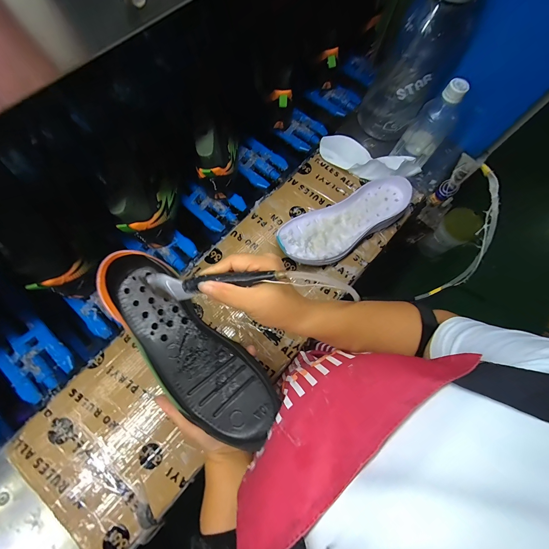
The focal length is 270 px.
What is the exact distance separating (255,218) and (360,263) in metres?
0.22

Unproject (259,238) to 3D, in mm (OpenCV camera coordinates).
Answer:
(-28, -67, 501)

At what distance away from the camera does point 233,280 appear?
259mm

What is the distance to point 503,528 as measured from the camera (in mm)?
136

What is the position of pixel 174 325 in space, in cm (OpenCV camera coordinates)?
(-12.5, 6.5, 33.6)

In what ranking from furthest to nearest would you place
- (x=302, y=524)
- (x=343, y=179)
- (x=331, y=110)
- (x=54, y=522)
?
(x=331, y=110) > (x=343, y=179) > (x=54, y=522) > (x=302, y=524)

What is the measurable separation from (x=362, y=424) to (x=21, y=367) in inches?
21.76

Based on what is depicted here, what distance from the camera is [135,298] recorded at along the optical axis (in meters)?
0.34

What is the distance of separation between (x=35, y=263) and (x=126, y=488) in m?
0.35

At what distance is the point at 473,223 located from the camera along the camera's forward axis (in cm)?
60.9

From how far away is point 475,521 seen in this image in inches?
5.59

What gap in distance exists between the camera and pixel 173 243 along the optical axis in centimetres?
52.9

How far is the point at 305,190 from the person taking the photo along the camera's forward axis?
54.2 centimetres

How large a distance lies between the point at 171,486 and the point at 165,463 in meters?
0.03

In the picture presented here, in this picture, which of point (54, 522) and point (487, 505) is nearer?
point (487, 505)

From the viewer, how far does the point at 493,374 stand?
0.666 ft

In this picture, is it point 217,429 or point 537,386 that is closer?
point 537,386

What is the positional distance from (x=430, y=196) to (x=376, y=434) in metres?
0.53

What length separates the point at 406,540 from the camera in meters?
0.15

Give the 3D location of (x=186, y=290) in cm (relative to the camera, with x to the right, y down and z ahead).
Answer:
(-9.3, 1.6, 28.2)

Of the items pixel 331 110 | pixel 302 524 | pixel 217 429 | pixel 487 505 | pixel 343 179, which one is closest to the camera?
pixel 487 505

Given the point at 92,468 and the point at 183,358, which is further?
the point at 92,468

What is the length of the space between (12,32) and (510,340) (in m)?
0.76
